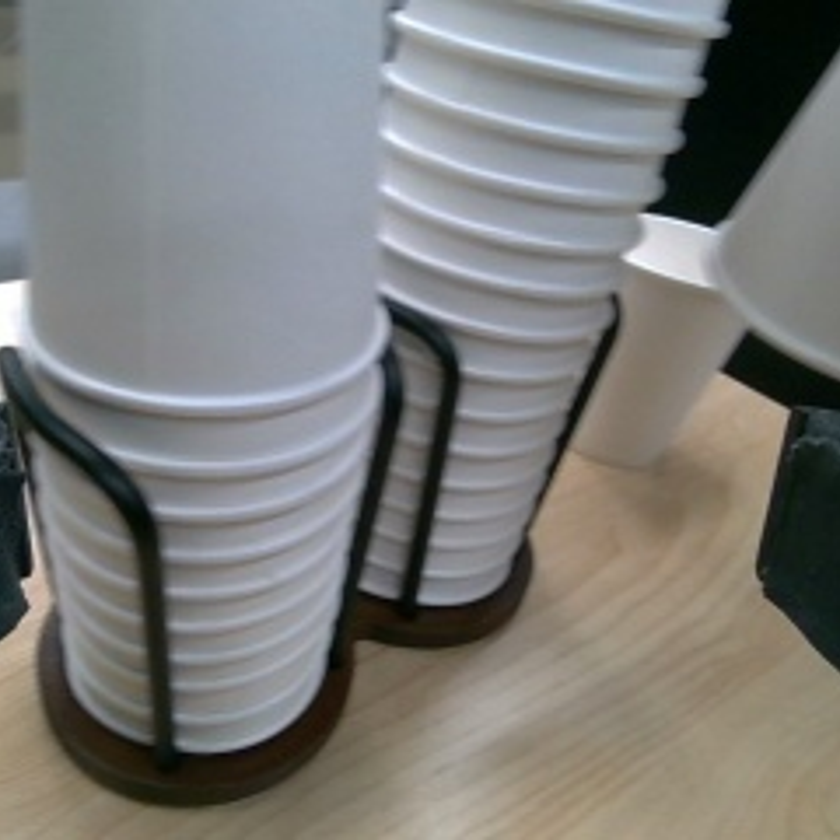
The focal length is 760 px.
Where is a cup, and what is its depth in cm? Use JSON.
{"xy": [677, 323], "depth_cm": 33.6}
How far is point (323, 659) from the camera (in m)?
0.24
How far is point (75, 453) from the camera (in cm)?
15.3
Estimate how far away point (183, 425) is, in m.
0.15
